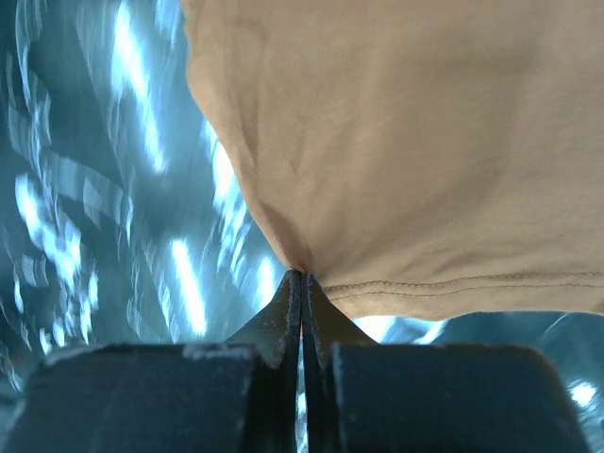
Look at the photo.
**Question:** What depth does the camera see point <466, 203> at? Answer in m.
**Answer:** About 0.117 m.

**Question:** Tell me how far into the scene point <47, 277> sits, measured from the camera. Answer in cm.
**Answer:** About 20.0 cm.

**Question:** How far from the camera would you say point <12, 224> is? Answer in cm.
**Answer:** About 18.0 cm.

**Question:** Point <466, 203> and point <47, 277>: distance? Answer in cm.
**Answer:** About 21.3 cm.

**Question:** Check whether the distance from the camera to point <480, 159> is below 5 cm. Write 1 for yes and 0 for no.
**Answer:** 0

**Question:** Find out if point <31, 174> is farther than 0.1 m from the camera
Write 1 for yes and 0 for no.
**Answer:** 1

